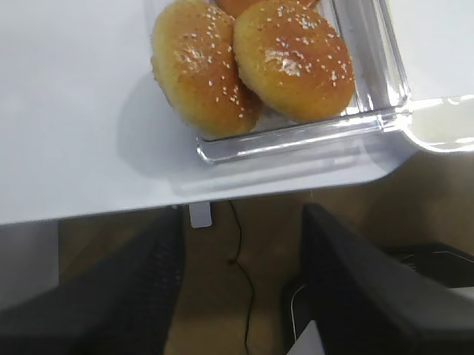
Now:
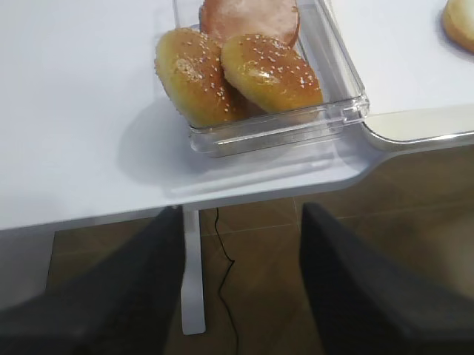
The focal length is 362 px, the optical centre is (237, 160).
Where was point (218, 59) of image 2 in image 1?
[230, 48]
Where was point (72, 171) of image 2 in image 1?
[68, 159]
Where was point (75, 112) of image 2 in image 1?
[60, 80]
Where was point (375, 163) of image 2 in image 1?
[406, 160]
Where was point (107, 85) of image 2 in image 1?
[94, 42]
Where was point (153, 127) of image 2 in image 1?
[154, 105]
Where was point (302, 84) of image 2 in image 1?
[334, 81]
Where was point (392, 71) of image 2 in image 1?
[443, 36]
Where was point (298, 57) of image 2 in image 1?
[331, 34]
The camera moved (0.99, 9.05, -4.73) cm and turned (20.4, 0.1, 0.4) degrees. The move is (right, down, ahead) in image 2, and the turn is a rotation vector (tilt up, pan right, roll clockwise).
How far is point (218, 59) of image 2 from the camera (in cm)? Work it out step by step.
Match in image 1: (230, 48)
Lens distortion: small
With the camera's turn undone = (230, 48) rotated by (-20.4, -0.1, -0.4) degrees = (229, 180)
Disparity in y = 180 - 59 = 121 px
Pixels from centre = 180 - 160 = 20 px
Depth = (focal length * move down - pixels from centre * move ahead) / disparity = (362 * 9.05 - 20 * (-4.73)) / 121 = (3276.1 - (-94.6)) / 121 = 3370.7 / 121 = 27.9 cm
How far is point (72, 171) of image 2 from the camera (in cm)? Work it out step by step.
Match in image 1: (68, 159)
Lens distortion: small
With the camera's turn undone = (68, 159) rotated by (-20.4, -0.1, -0.4) degrees = (56, 295)
Disparity in y = 295 - 171 = 124 px
Pixels from centre = 295 - 160 = 135 px
Depth = (focal length * move down - pixels from centre * move ahead) / disparity = (362 * 9.05 - 135 * (-4.73)) / 124 = (3276.1 - (-638.55)) / 124 = 3914.65 / 124 = 31.6 cm
